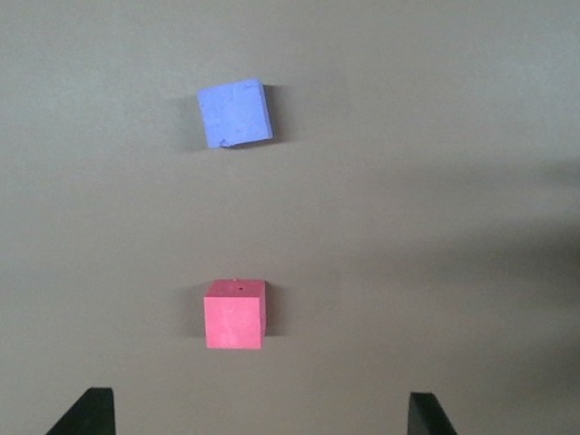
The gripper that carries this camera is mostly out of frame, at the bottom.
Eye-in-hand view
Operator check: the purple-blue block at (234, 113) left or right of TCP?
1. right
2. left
2
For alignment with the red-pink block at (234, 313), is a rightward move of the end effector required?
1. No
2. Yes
1
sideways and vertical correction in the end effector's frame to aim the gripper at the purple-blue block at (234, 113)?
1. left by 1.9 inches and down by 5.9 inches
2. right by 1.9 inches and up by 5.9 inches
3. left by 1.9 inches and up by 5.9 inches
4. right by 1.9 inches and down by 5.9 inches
3
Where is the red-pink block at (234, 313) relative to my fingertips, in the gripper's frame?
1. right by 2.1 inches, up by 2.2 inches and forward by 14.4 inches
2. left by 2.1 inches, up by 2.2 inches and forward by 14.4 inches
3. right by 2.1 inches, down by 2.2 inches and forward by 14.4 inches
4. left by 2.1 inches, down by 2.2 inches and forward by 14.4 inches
4
